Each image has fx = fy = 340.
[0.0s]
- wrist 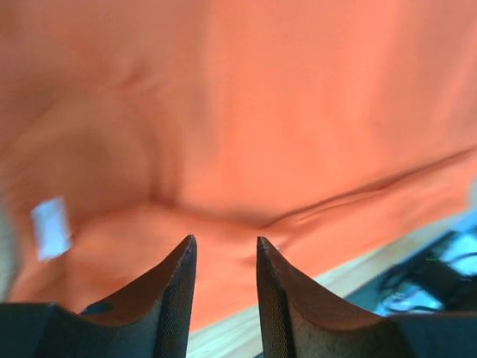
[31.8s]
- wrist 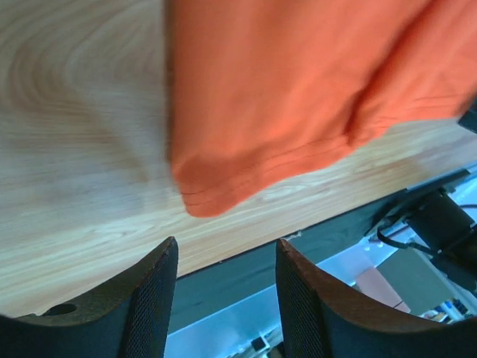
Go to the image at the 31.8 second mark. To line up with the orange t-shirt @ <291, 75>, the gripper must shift right.
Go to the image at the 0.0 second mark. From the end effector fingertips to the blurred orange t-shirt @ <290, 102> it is 4 inches.
